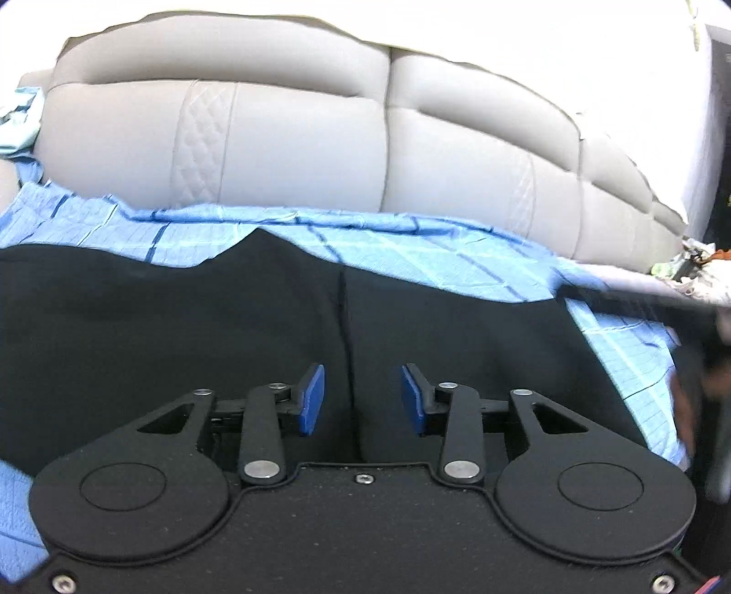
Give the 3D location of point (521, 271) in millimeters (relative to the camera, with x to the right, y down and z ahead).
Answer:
(249, -25, 496)

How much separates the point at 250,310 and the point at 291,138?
0.388 m

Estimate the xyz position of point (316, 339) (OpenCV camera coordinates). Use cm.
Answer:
(-3.1, 3.5, 22.3)

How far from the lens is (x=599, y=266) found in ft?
3.060

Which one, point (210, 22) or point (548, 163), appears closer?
point (210, 22)

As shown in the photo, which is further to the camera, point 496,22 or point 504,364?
point 496,22

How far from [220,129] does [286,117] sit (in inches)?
4.37

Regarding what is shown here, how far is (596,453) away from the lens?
5.5 cm

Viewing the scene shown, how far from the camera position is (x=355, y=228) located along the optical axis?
544 millimetres

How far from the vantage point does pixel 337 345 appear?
0.226 meters

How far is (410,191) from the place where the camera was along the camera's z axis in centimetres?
62.5

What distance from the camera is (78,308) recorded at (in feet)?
0.600

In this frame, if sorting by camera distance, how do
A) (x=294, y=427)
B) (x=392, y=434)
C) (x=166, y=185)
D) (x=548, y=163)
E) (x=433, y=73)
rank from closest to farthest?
(x=294, y=427)
(x=392, y=434)
(x=166, y=185)
(x=433, y=73)
(x=548, y=163)

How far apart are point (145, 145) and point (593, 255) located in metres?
1.189

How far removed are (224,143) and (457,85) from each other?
1.615 feet

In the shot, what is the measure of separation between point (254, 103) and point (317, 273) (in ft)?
1.239

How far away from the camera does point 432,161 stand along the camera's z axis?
62.6cm

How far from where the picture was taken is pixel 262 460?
0.202 ft

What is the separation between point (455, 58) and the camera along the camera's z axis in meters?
0.608

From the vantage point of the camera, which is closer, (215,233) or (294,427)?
(294,427)

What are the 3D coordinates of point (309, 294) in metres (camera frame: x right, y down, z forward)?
(-0.042, 0.005, 0.260)

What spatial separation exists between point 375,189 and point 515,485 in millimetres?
596

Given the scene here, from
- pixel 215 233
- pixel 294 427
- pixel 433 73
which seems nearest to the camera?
pixel 294 427
